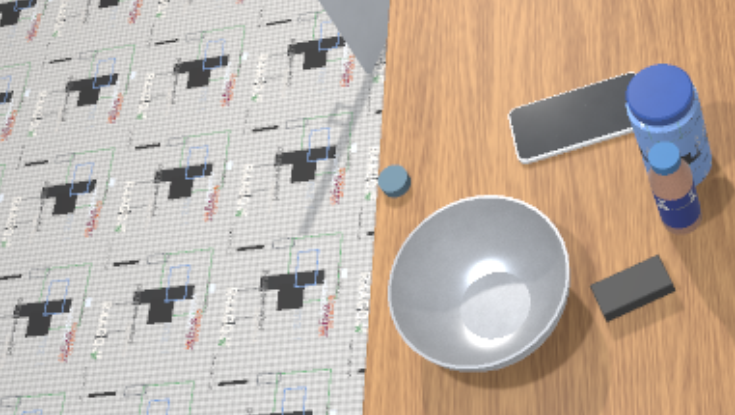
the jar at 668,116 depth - 1.07m.
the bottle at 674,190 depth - 1.09m.
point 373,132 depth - 2.47m.
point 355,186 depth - 2.43m.
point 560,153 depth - 1.26m.
